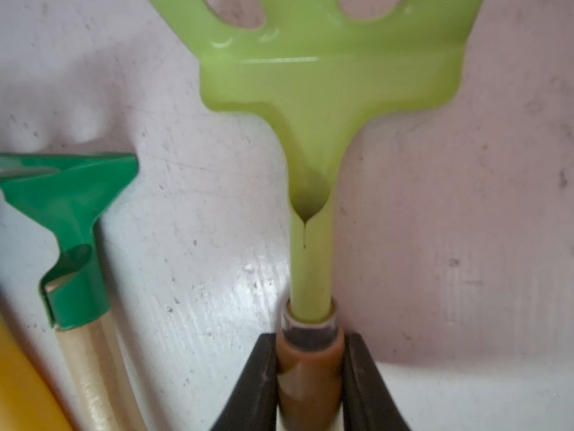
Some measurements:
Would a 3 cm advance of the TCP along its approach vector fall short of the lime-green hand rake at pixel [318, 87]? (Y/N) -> N
